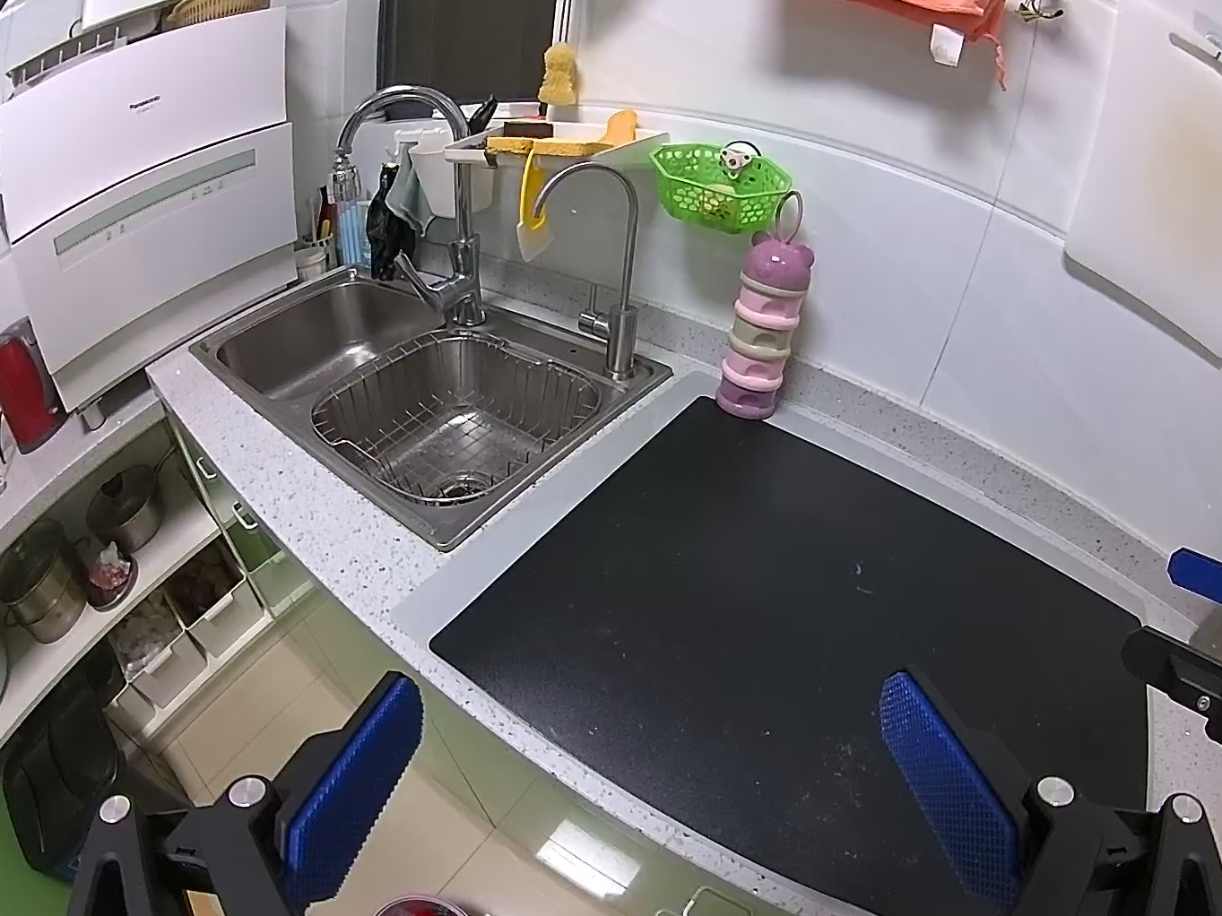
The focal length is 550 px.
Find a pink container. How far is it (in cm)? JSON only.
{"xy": [744, 371], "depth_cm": 61.3}
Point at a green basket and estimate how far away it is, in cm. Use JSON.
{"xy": [694, 189], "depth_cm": 50.7}
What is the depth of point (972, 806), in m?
0.068
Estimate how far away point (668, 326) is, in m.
0.733
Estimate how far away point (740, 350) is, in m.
0.602
